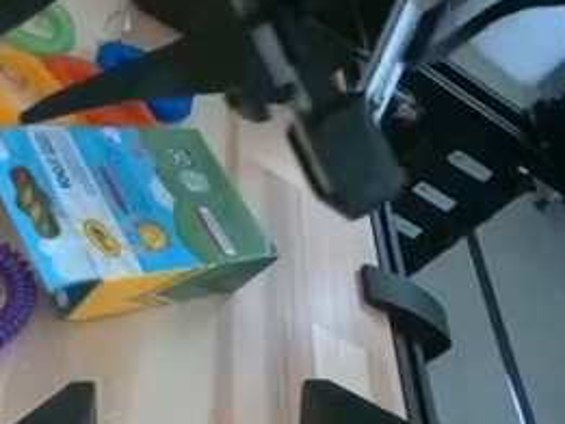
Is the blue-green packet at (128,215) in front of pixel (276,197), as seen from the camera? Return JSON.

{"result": true}

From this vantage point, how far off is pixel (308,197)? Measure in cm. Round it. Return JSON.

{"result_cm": 41}

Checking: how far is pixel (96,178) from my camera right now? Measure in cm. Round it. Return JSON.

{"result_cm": 26}

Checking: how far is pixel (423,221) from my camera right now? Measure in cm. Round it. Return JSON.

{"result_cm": 72}

